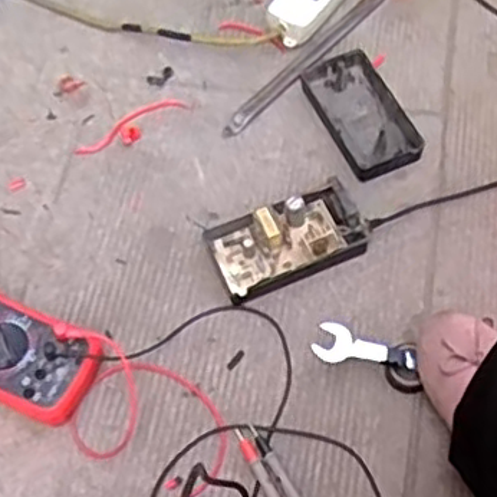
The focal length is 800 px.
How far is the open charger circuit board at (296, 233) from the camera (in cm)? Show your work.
Edge pixels: (217, 270), (359, 211)
Real size: about 15.3 cm
Size in the image = sqrt((359 - 217)^2 + (270 - 211)^2) = 154 px
Distance = focal length * real size / size in the image = 800 * 15.3 / 154 = 79.5 cm
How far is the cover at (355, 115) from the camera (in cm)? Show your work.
Edge pixels: (328, 59), (396, 169)
Real size: about 14.5 cm
Size in the image = sqrt((396 - 328)^2 + (169 - 59)^2) = 129 px
Distance = focal length * real size / size in the image = 800 * 14.5 / 129 = 89.9 cm
